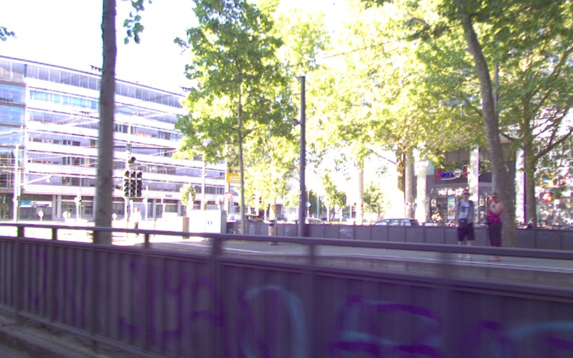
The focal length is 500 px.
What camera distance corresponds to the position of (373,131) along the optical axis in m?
36.7

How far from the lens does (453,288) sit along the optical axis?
396 inches

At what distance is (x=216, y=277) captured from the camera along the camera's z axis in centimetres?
1162

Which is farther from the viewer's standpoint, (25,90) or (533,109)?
(25,90)

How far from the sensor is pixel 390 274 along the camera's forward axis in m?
12.7

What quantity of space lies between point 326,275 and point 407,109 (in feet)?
68.0

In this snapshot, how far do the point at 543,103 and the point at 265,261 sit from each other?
23139mm

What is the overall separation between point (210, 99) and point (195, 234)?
21.7 m

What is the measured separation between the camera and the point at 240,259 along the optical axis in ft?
53.1

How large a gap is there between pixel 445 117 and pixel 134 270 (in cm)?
2917

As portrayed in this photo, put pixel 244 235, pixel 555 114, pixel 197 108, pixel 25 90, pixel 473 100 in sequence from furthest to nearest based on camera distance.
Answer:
pixel 25 90
pixel 197 108
pixel 473 100
pixel 555 114
pixel 244 235

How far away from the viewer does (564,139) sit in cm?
3152

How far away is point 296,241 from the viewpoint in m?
21.0

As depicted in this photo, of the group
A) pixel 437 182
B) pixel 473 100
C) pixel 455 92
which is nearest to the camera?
pixel 455 92

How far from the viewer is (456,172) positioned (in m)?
58.3

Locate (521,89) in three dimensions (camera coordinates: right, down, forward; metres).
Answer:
(13.50, -4.96, 28.88)

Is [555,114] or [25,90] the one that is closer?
[555,114]

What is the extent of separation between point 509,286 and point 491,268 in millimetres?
642

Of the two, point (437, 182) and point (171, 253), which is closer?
point (171, 253)

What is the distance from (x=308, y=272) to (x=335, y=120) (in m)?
22.7

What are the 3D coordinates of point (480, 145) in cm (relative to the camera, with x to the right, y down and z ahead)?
(1248, -211, 3224)

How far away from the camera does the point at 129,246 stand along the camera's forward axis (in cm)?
2187

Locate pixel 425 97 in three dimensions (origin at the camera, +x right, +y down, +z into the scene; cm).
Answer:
(898, -510, 3249)
